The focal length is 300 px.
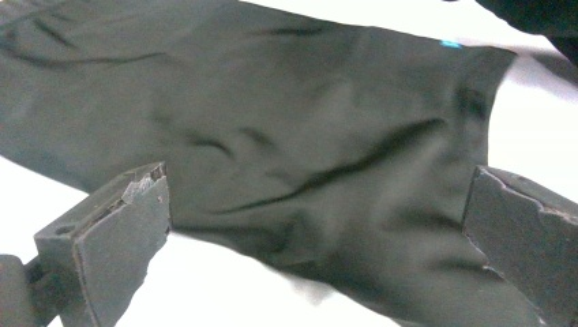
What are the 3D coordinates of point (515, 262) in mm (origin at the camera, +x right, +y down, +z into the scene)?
(54, 23, 70)

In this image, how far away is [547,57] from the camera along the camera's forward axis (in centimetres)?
26.5

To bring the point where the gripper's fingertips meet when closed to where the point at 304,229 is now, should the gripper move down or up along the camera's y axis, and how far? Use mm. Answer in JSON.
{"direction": "down", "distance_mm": 28}

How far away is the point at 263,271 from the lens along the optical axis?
0.159m

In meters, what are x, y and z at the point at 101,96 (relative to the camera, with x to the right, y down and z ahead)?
(-0.121, -0.044, 0.189)

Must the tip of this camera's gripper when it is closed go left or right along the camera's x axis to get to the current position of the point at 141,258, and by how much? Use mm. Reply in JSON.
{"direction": "left", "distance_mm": 47}

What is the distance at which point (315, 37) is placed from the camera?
0.793 ft

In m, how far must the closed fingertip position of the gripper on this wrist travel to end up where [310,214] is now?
0.054

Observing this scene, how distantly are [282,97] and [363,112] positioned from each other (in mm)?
57

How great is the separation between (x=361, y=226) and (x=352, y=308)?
1.67 inches

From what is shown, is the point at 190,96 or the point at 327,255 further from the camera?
the point at 190,96

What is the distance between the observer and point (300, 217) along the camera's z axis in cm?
16.3

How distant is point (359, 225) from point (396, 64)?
14.0 centimetres

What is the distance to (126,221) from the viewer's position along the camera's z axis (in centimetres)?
6.9

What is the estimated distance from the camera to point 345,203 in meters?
0.169

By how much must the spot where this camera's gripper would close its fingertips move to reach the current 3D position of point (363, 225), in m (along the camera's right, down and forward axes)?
(0.031, 0.026, 0.048)

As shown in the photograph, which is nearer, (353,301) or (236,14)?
(353,301)

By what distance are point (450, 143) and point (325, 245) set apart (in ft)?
0.375

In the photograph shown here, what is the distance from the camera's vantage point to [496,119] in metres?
0.225

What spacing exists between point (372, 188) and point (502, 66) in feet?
0.608

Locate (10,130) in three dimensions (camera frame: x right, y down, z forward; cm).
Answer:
(-16.1, -1.9, 16.9)

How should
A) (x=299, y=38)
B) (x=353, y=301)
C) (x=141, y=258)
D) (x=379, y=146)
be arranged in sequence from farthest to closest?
(x=299, y=38) > (x=379, y=146) > (x=353, y=301) > (x=141, y=258)

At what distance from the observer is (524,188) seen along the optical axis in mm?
71

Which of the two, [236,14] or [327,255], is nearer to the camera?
[327,255]

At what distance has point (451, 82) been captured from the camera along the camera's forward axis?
0.229m

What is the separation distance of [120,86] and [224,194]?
10.5cm

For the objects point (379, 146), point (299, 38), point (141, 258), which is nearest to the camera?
point (141, 258)
